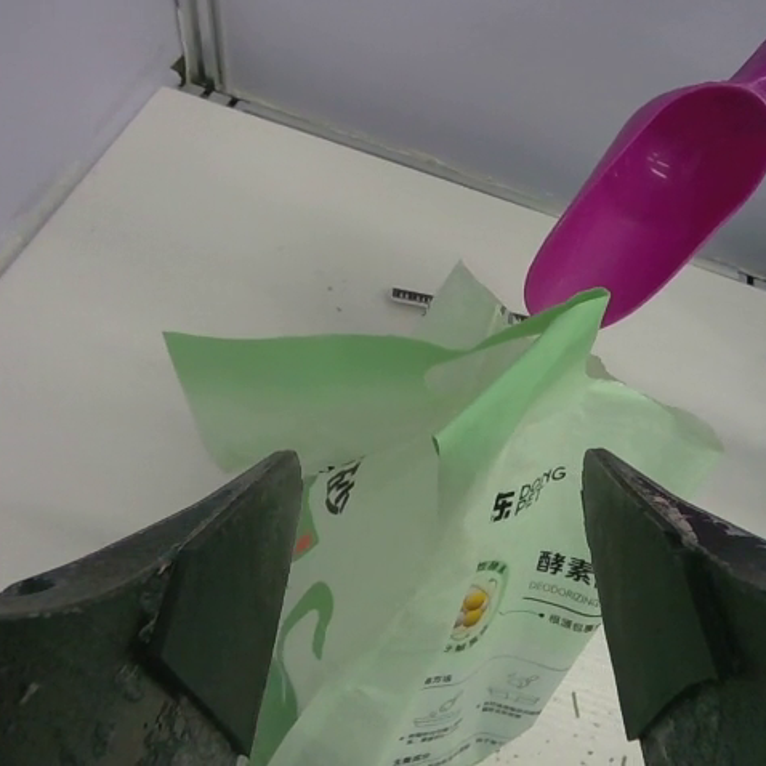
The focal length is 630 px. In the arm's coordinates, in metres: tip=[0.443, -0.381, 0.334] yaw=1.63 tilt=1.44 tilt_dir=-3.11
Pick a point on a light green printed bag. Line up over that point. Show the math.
Light green printed bag: at (439, 614)
Spot straight below the gripper: (427, 486)
Offset right in the picture ≈ 0.017 m
Offset up in the picture ≈ -0.016 m
Picture right, in the arm's axes = (cos(yaw), sin(yaw)) = (cos(1.63), sin(1.63)) = (-0.059, 0.998)
Picture up, in the arm's axes = (-sin(yaw), cos(yaw)) = (-0.998, -0.059)
Move = offset right × picture right + offset up × picture up = 0.017 × (-0.059, 0.998) + (-0.016) × (-0.998, -0.059) = (0.015, 0.018) m
New position = tip + move = (0.443, -0.381) + (0.015, 0.018) = (0.458, -0.363) m
Length of the move = √(0.015² + 0.018²) = 0.023 m
Lined up already (within 0.02 m)? 0.023 ≥ 0.02, so no
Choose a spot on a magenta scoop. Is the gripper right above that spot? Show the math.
Magenta scoop: at (691, 156)
Spot straight below the gripper: (427, 486)
Offset right in the picture ≈ 0.107 m
Offset up in the picture ≈ 0.148 m
Picture right, in the arm's axes = (cos(yaw), sin(yaw)) = (cos(1.63), sin(1.63)) = (-0.059, 0.998)
Picture up, in the arm's axes = (-sin(yaw), cos(yaw)) = (-0.998, -0.059)
Move = offset right × picture right + offset up × picture up = 0.107 × (-0.059, 0.998) + 0.148 × (-0.998, -0.059) = (-0.154, 0.098) m
New position = tip + move = (0.443, -0.381) + (-0.154, 0.098) = (0.289, -0.283) m
Length of the move = √((-0.154)² + 0.098²) = 0.183 m
Lined up (within 0.02 m)? 0.183 ≥ 0.02, so no
